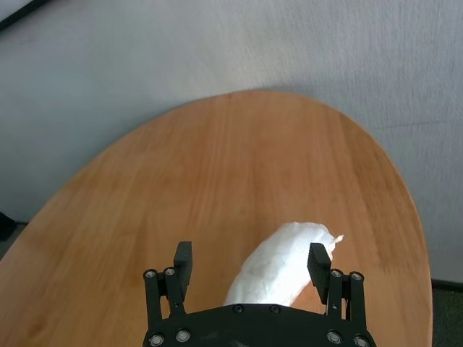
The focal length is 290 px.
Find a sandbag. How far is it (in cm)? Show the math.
Position in the image: (282, 271)
Opposite edges: (258, 246), (303, 287)
Size in the image = sqrt((303 - 258)^2 + (287 - 246)^2) = 61 px
Actual size: about 4.7 cm
Distance = focal length * actual size / size in the image = 290 * 4.7 / 61 = 22.3 cm
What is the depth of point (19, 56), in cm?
61.1
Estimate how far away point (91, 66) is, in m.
0.567
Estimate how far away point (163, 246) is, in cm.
33.6
